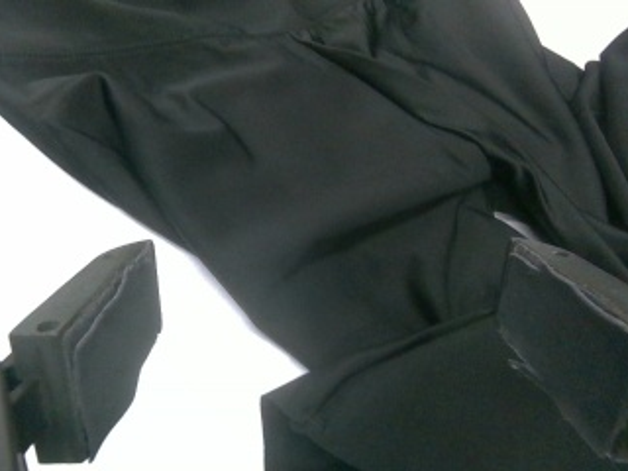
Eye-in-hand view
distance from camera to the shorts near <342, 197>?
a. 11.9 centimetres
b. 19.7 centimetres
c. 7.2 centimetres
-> b
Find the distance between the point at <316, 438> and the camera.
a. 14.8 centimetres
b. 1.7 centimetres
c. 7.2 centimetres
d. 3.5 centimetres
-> a
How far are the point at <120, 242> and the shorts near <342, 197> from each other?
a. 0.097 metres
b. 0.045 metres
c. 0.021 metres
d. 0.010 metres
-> a
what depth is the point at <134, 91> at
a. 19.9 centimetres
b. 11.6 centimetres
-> a
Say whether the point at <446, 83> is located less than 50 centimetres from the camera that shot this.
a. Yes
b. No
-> a
